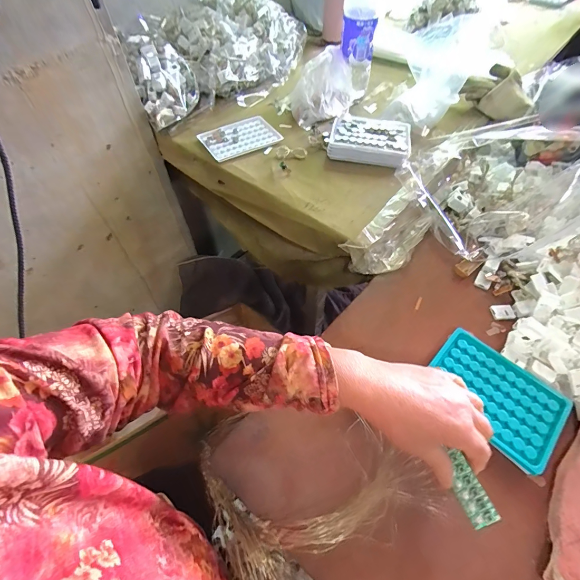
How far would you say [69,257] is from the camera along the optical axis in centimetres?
63.5

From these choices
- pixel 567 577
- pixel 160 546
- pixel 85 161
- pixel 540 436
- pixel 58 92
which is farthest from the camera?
pixel 85 161

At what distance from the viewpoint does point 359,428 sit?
35.8cm

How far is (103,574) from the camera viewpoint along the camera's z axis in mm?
189

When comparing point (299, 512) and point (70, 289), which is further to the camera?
point (70, 289)

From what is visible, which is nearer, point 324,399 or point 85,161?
point 324,399

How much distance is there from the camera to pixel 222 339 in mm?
293

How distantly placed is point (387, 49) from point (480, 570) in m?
0.99

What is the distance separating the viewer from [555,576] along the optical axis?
28.3 centimetres

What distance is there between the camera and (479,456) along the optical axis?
0.28 m

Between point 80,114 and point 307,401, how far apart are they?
57.8 centimetres

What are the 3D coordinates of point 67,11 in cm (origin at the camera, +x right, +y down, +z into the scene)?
(-30.1, -37.6, 46.6)

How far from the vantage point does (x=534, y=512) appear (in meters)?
0.32

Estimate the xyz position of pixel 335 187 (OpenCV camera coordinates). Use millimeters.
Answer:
(71, -160, 541)

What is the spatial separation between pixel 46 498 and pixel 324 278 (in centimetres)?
48.1

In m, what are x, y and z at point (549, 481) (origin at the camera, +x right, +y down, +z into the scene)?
(0.252, 0.186, 0.335)

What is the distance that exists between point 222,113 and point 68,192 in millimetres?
319

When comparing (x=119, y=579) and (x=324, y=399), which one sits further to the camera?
(x=324, y=399)

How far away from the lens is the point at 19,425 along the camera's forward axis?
0.617ft

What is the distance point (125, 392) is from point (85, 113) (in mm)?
513

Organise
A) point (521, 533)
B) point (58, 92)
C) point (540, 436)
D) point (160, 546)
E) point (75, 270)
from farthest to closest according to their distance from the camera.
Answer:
point (75, 270), point (58, 92), point (540, 436), point (521, 533), point (160, 546)

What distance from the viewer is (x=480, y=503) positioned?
0.29m

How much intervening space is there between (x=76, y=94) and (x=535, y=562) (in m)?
0.80
